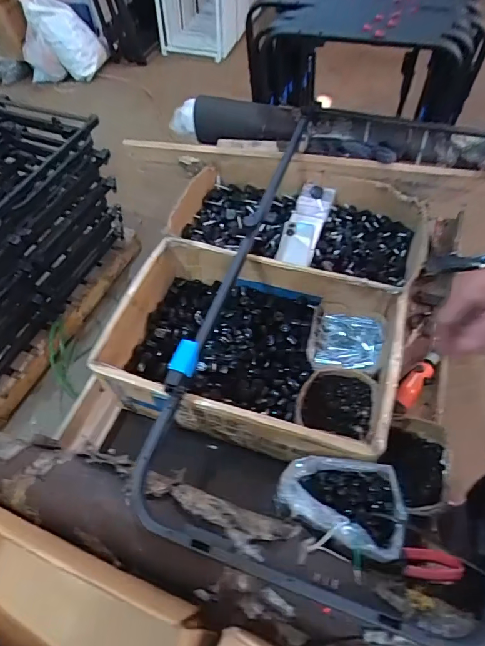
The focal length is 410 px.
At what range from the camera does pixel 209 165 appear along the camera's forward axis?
1.126m

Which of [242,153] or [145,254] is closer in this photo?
[242,153]

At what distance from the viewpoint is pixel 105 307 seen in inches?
75.72

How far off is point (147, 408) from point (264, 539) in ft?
1.117

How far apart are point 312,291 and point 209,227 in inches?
14.38

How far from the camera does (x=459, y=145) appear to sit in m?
0.980

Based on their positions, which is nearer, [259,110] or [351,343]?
[351,343]

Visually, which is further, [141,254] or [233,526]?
[141,254]

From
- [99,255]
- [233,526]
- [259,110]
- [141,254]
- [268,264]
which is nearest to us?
[233,526]

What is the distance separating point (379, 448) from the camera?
0.627 metres

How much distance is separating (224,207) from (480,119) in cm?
72.9

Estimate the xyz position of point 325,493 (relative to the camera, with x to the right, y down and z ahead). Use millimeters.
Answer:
(128, 262, 633)

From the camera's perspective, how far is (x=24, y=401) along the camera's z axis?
1.617 meters

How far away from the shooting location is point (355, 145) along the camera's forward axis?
1.017 m

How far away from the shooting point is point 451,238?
112.6cm

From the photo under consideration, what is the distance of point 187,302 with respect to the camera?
94.7 centimetres

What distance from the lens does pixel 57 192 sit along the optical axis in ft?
6.176

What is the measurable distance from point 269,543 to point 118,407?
0.448 metres

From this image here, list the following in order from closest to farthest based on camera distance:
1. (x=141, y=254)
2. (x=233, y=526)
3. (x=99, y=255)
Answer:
(x=233, y=526) < (x=99, y=255) < (x=141, y=254)

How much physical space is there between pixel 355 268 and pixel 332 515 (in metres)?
0.583

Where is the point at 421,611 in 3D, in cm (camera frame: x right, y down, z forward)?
(22.2, 35.8, 51.0)

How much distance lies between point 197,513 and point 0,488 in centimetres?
29.9

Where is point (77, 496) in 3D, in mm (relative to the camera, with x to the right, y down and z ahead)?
(-240, 252, 597)
